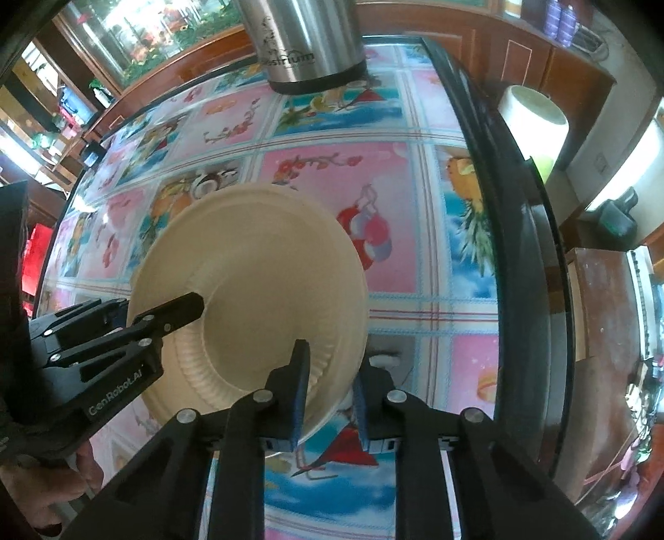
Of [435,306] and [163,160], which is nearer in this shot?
[435,306]

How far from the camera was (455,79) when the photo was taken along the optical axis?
196mm

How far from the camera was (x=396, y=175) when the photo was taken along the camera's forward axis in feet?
0.561

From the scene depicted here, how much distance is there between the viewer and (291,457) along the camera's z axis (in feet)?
0.415

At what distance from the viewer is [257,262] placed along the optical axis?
15.5cm

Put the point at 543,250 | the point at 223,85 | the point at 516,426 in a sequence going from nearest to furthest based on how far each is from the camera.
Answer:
the point at 516,426
the point at 543,250
the point at 223,85

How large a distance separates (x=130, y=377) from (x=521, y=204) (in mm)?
251

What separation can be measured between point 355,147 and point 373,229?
80mm

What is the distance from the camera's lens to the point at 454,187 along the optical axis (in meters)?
0.159

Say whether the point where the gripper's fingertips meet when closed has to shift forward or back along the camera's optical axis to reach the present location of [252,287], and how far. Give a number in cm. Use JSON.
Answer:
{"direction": "forward", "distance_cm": 2.7}

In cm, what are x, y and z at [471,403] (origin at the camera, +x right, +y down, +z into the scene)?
(8.0, 6.9, 11.6)

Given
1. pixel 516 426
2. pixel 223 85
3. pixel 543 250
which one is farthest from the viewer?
pixel 223 85

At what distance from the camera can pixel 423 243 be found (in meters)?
0.152

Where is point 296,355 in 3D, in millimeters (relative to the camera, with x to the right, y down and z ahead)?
(-14, 31, 105)

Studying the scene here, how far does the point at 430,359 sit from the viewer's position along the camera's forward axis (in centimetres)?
13.0

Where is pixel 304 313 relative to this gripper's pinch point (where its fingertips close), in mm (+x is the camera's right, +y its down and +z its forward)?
(-15, -18, 15)

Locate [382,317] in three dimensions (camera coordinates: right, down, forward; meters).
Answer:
(0.030, 0.021, 0.143)

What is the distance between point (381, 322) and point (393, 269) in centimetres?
3.3

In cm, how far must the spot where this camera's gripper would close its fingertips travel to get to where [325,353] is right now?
0.5

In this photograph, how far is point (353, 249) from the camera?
0.109 meters

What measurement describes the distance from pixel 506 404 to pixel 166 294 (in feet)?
0.730

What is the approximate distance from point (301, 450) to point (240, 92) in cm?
39.6

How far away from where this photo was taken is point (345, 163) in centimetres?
18.3

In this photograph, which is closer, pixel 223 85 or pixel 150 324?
pixel 150 324

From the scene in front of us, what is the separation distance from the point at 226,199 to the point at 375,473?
0.595ft

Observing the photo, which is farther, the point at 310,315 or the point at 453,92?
the point at 453,92

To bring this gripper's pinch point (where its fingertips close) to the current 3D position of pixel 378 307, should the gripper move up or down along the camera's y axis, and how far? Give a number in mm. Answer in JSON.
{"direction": "up", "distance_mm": 21}
